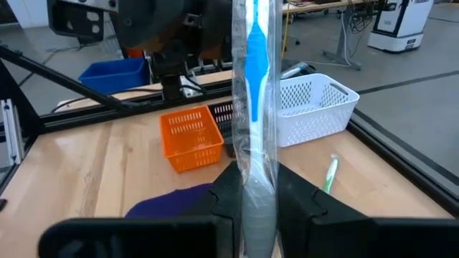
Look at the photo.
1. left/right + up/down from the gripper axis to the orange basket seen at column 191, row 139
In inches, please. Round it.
4 inches left / 6 inches down
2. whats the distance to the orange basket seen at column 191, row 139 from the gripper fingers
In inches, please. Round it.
about 17 inches
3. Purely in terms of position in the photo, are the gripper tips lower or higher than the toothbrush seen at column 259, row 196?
higher
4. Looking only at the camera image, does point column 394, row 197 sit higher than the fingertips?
nope
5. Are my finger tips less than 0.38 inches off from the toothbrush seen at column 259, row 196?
nope
